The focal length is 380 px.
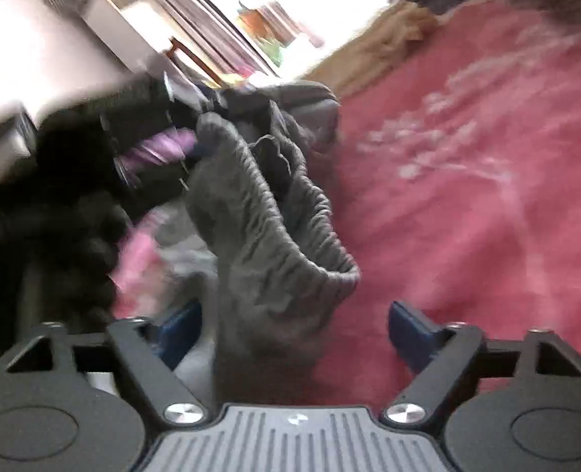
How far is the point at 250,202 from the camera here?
0.473ft

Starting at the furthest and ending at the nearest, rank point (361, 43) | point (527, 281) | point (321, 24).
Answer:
point (321, 24)
point (361, 43)
point (527, 281)

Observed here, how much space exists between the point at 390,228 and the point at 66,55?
7.908 feet

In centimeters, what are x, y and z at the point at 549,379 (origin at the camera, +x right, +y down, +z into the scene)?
(5.1, 3.0, 5.8)

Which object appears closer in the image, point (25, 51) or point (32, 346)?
point (32, 346)

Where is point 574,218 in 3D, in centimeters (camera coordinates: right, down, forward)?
(11.5, -0.6, 12.1)

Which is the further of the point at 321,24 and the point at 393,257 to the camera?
the point at 321,24

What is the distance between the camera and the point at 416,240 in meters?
0.19

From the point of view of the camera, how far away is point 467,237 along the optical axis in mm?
163

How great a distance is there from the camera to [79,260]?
0.656 feet

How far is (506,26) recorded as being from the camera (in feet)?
0.90

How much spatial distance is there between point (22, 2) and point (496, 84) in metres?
2.70

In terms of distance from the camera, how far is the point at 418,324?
0.349 ft

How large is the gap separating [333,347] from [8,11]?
264.6cm

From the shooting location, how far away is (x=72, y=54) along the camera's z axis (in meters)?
1.85

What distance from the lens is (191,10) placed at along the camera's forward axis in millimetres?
2033

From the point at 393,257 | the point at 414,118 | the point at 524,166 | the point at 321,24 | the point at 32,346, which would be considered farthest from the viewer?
the point at 321,24

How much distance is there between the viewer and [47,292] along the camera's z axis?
0.18m

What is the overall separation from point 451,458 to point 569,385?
0.104 ft

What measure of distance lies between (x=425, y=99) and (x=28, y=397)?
33.0 centimetres

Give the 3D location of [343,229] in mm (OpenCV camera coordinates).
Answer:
(36, -4, 255)

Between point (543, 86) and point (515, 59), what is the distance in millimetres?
60

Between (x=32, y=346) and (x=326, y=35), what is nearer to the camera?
(x=32, y=346)
